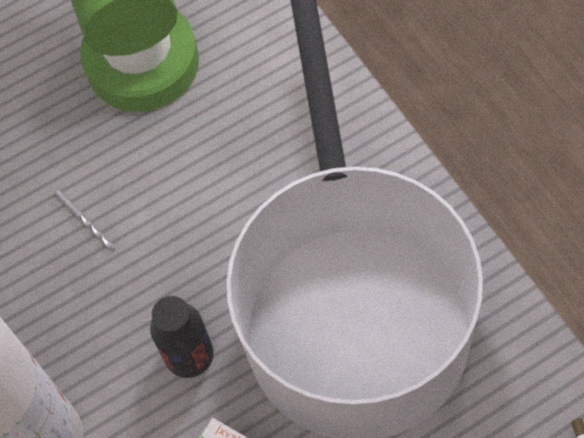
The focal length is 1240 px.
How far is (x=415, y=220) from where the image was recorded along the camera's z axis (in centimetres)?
105.3

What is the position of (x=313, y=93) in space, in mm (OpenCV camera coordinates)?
(18, -104, 1029)

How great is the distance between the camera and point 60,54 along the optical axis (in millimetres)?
1216

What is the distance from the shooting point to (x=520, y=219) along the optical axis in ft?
6.924

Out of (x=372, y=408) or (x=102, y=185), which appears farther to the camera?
(x=102, y=185)

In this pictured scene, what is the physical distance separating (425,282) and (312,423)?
16.7 cm

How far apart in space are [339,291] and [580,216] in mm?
1119

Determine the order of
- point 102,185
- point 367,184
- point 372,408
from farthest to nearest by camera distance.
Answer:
point 102,185 → point 367,184 → point 372,408

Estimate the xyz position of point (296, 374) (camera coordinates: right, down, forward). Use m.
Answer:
(0.004, 0.133, 1.053)

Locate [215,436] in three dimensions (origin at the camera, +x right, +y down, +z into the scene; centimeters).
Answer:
(-5.9, 16.9, 96.5)

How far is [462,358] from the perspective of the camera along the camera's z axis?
97.4cm

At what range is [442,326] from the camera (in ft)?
3.482

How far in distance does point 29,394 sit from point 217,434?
0.154 metres

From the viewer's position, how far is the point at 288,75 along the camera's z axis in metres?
1.186

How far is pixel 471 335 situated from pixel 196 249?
11.12 inches

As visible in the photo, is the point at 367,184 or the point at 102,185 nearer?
the point at 367,184

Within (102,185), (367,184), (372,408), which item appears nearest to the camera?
(372,408)

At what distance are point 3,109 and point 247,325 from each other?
1.100 feet

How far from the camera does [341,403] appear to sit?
0.926 meters

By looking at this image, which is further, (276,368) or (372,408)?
(276,368)

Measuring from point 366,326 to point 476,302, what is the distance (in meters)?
0.134

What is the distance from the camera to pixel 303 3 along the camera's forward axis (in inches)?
41.28

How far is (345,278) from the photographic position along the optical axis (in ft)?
3.567
